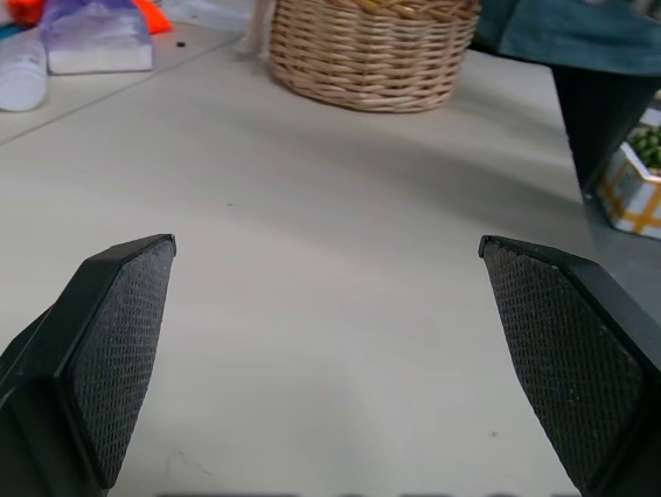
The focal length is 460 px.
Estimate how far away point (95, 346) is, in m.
0.064
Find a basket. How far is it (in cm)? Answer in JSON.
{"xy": [348, 47], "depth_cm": 38.4}
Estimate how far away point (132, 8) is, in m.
0.422
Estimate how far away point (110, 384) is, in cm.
6.9
